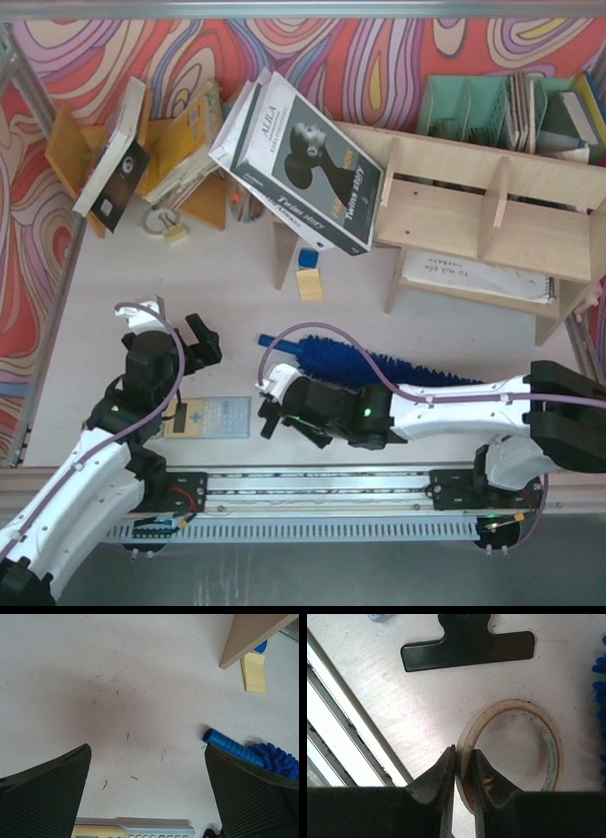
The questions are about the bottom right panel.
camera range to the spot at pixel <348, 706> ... 191 mm
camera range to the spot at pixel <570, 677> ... 181 mm
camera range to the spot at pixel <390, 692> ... 187 mm
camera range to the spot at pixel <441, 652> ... 172 mm
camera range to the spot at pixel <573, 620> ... 172 mm
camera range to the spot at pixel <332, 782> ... 204 mm
